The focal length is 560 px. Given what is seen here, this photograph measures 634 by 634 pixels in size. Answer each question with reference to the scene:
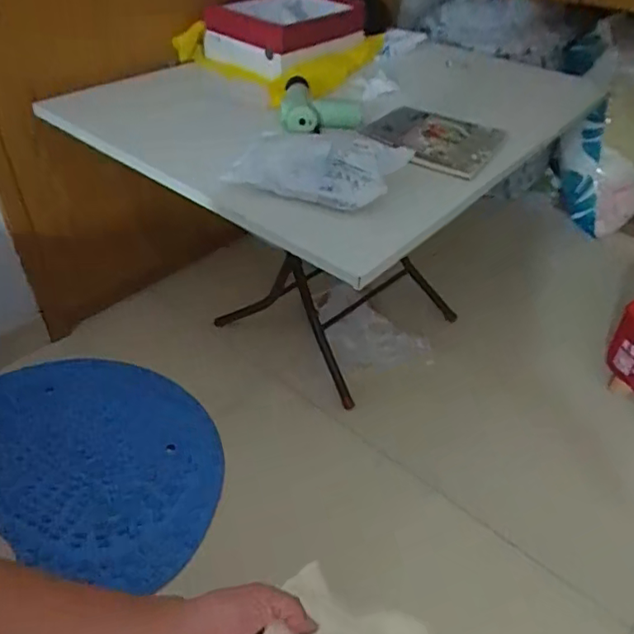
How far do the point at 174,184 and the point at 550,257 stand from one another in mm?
1378

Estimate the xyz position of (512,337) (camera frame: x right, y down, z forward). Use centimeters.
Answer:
(54.0, 5.6, 156.2)

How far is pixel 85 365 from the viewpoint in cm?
127.9

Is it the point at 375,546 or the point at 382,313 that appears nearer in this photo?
the point at 382,313

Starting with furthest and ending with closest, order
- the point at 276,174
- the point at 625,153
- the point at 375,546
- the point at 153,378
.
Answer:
the point at 625,153 > the point at 375,546 > the point at 153,378 > the point at 276,174

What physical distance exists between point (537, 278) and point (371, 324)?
0.791 m

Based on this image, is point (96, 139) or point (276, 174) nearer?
point (276, 174)

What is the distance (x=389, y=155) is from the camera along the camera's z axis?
779mm

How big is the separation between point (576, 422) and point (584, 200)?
787mm

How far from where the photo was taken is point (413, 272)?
1353mm

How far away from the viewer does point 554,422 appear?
4.539 feet

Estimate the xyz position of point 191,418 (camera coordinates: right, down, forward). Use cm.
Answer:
(-26.4, 21.3, 119.2)

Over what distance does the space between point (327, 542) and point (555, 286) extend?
3.483ft

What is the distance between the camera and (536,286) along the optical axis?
6.055 feet

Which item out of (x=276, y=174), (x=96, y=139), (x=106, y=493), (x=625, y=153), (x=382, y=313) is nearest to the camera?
(x=276, y=174)

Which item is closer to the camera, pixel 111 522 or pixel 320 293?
pixel 111 522

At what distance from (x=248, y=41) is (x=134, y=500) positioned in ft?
2.909

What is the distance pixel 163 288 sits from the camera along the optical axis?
1.462 meters

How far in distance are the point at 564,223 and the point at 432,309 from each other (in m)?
0.705

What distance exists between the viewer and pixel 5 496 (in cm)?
104.4

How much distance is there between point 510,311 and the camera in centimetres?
157.6

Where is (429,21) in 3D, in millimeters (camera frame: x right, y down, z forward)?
(362, -948, 1815)

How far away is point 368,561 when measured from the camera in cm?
151.8
